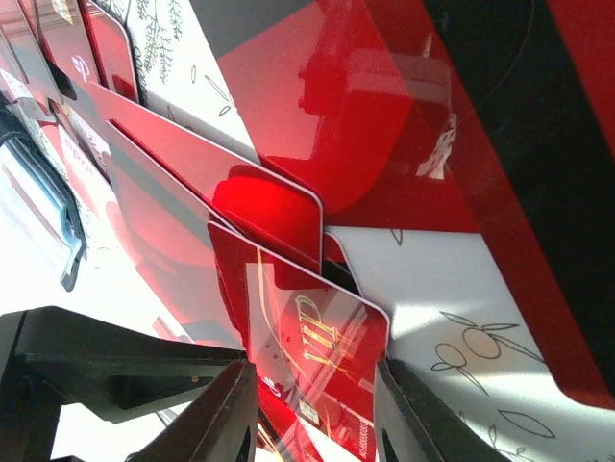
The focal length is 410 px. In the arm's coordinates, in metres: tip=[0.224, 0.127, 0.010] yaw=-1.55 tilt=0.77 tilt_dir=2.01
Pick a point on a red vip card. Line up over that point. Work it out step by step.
Red vip card: at (316, 331)
Where the gripper would land: (336, 366)
Offset right in the image ≈ -0.006 m
Offset up in the image ≈ 0.009 m
Image right, in the arm's axes = (cos(yaw), sin(yaw)) = (cos(-1.55), sin(-1.55)) = (0.021, -1.000)
Image up, in the arm's axes = (-sin(yaw), cos(yaw)) = (1.000, 0.021)
Move = offset right * image right + offset up * image up = -0.006 * (0.021, -1.000) + 0.009 * (1.000, 0.021) = (0.009, 0.006) m
New position = tip + move = (0.224, 0.127) + (0.009, 0.006) = (0.233, 0.133) m
Length of the move = sqrt(0.009^2 + 0.006^2) = 0.011 m
Already lined up (within 0.02 m)? 0.011 < 0.02, so yes
